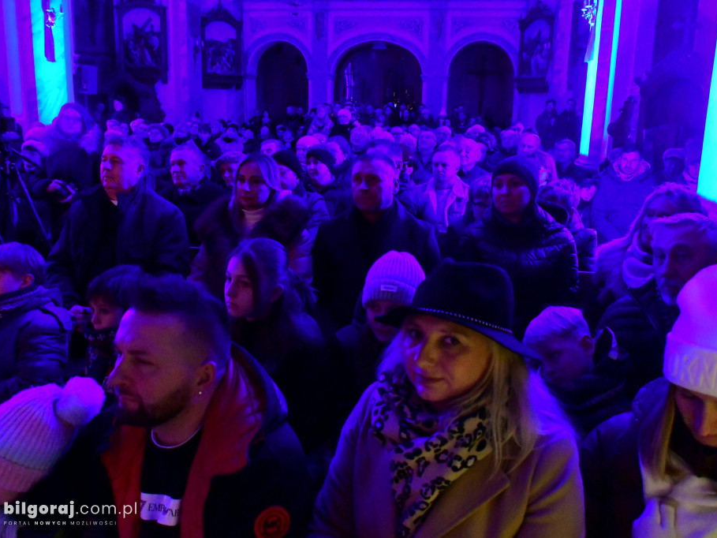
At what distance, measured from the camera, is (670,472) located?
138 centimetres

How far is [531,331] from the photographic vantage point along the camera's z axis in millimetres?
2030

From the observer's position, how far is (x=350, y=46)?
20846 mm

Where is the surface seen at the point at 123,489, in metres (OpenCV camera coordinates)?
(-0.52, 0.49, 1.40)

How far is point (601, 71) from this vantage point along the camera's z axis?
10.8 m

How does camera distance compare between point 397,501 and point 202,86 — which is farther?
point 202,86

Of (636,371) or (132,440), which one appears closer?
(132,440)

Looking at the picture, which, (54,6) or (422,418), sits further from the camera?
(54,6)

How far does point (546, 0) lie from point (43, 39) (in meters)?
14.0

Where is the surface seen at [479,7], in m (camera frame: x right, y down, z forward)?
(3.90, -8.38, 20.06)

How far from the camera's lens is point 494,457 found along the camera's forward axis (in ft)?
4.31

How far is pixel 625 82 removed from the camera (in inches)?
362

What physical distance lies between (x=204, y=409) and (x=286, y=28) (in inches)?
811

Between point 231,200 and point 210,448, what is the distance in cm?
188

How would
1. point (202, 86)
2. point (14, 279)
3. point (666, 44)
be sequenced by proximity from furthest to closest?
1. point (202, 86)
2. point (666, 44)
3. point (14, 279)

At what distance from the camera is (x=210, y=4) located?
748 inches

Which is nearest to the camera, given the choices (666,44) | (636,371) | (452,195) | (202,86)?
(636,371)

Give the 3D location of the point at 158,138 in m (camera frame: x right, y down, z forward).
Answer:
(-2.78, -1.81, 8.71)

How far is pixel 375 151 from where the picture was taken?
308cm

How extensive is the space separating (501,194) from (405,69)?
2039cm

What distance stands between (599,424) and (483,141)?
8510 mm

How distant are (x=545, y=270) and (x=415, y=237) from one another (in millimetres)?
613

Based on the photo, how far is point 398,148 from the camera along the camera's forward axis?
15.3 feet
